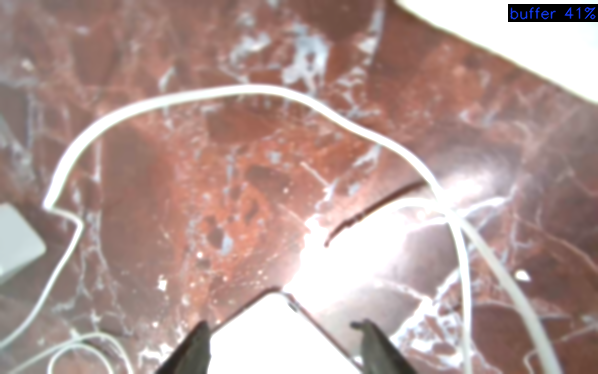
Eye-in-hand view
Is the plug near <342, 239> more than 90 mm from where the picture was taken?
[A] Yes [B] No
[A]

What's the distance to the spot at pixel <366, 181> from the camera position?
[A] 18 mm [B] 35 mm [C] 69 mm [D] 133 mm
[D]

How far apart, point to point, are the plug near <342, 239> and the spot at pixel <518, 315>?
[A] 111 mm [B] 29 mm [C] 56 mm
[A]

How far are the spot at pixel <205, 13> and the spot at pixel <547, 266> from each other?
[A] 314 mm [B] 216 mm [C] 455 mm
[B]

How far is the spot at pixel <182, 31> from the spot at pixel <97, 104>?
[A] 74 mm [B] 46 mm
[A]

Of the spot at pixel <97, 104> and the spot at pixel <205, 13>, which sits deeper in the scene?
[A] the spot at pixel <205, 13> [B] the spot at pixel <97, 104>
[B]

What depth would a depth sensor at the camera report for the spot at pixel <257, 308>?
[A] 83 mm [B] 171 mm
[B]

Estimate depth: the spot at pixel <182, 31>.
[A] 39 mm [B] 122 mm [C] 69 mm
[B]

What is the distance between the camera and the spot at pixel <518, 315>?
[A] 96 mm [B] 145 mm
[B]

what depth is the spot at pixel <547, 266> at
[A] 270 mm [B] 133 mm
[B]

